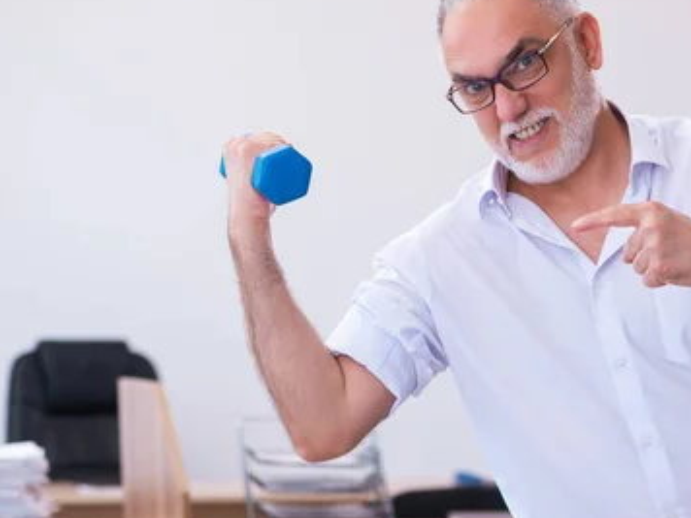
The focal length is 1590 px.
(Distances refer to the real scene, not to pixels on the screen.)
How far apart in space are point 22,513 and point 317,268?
3909 mm

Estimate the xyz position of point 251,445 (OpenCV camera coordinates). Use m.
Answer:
(-0.20, 0.40, 3.38)

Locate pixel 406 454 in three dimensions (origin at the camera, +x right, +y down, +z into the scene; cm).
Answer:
(28, 89, 721)

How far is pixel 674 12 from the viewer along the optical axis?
297 inches

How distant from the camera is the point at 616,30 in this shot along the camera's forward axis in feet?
24.6

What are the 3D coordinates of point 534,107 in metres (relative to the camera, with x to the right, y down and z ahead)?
(0.24, -0.19, 2.00)

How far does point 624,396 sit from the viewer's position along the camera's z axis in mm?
1946

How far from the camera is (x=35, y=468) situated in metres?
3.39

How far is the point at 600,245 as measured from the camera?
6.65ft

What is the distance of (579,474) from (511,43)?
552mm

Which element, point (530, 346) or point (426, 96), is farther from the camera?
point (426, 96)

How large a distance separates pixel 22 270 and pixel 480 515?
3741 mm

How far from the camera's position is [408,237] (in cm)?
215

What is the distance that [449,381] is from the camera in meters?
7.23

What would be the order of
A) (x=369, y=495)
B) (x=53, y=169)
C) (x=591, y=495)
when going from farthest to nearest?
(x=53, y=169) → (x=369, y=495) → (x=591, y=495)

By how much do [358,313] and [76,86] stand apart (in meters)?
5.17

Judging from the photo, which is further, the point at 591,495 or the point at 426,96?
the point at 426,96

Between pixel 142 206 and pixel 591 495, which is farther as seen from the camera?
pixel 142 206

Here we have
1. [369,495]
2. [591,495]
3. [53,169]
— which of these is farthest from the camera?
[53,169]

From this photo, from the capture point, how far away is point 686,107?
7.49 meters

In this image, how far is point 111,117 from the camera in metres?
7.08

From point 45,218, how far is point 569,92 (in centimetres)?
520

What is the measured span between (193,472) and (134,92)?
1699 millimetres
